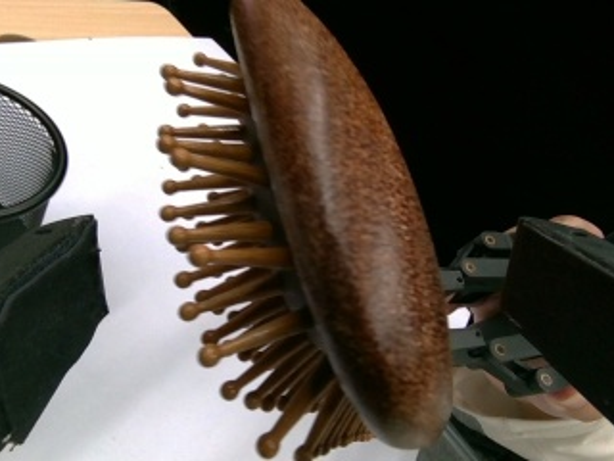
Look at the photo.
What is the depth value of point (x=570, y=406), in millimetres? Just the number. 197
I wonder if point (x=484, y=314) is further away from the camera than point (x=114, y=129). no
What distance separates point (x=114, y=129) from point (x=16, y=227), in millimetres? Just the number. 201
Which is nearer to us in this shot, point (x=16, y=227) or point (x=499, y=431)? point (x=16, y=227)
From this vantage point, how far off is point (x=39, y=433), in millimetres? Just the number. 210
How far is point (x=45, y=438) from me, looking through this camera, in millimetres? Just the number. 211
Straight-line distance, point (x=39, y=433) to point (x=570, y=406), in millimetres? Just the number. 264
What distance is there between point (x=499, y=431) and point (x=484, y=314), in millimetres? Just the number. 138
